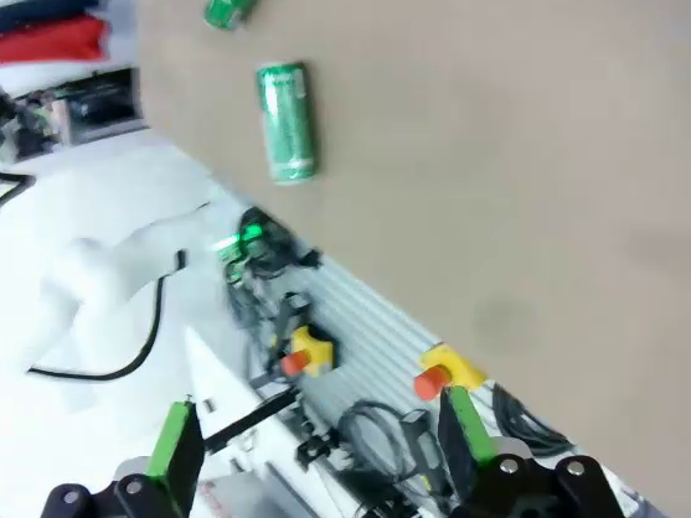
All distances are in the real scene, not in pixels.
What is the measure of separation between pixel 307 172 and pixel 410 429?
475 millimetres

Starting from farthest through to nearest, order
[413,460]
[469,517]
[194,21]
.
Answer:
[413,460], [194,21], [469,517]

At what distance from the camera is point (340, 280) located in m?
0.790

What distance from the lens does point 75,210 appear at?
1686 mm

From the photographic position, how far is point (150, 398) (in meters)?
2.403

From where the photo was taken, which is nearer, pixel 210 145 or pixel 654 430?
pixel 654 430

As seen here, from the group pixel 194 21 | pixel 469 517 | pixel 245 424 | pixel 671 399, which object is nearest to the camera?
pixel 469 517

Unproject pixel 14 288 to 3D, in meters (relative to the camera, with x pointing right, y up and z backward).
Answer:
(-1.455, -0.122, -1.580)

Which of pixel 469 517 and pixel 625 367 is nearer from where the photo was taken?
pixel 469 517

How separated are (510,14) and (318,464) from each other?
90.3 centimetres

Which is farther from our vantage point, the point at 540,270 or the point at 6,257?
the point at 6,257

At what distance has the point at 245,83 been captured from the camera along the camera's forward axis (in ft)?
1.824

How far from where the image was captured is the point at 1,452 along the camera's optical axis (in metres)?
1.718

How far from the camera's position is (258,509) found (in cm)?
107.4

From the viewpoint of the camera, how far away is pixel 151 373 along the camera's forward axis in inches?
92.71

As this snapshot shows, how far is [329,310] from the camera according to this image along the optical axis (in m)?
0.848

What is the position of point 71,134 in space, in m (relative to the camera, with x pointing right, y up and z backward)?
(-1.923, 0.890, -2.648)

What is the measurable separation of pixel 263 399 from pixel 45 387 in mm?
1595

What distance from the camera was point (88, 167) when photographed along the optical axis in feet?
5.454

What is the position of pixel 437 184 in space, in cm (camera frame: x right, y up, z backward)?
(8.3, 6.8, -39.5)

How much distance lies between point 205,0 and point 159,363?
223.9 centimetres

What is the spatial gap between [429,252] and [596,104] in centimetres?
21.5

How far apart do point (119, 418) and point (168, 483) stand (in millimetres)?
2675
